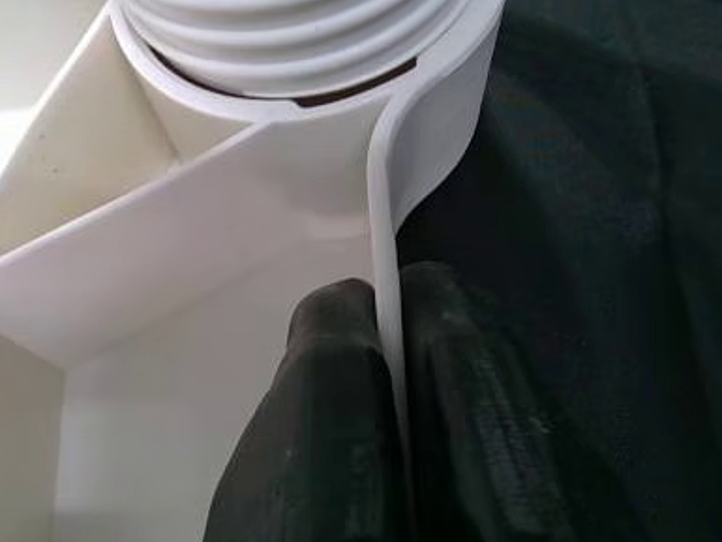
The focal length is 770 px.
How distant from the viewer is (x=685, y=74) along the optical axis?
131mm

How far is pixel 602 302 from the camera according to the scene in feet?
0.382

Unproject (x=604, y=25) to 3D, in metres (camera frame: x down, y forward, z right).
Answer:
(-0.044, 0.137, 0.043)

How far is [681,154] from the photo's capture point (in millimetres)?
125

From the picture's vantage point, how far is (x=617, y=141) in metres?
0.128

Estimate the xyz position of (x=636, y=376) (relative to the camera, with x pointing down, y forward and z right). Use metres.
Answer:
(0.015, 0.111, 0.039)

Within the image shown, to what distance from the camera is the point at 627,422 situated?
0.109 m

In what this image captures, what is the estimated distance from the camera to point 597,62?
0.441 ft

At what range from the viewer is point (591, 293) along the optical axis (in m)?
0.117

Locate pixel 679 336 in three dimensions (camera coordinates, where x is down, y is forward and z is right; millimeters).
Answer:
(9, 113, 46)

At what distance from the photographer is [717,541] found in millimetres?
101

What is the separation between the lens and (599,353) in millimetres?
113
